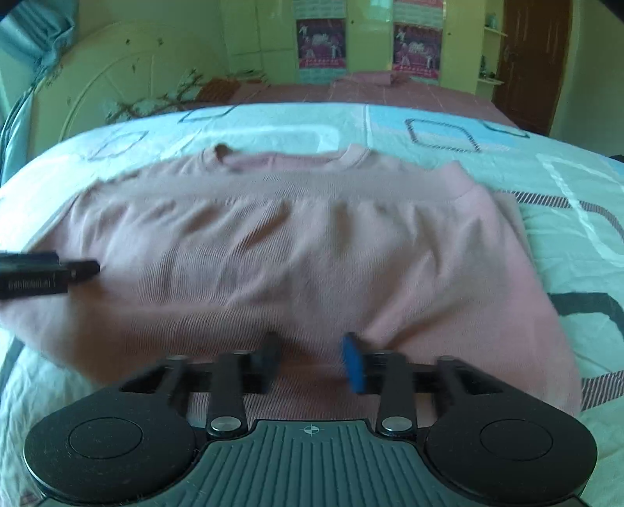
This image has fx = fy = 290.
Operator: checking depth order, point x=439, y=114 or point x=243, y=294 nearer the camera?
Robot: point x=243, y=294
Operator: depth of point x=217, y=249
I need it in mm. Leave out the unit.
Robot: 189
Operator: Is point x=307, y=54 nearer the camera than point x=202, y=239 is?
Robot: no
Operator: point x=259, y=22 vs point x=234, y=59, which is further away
Robot: point x=234, y=59
Operator: Can you estimate how far point x=259, y=22 is from point x=202, y=239, in mm? Leave out the unit.
Robot: 2427
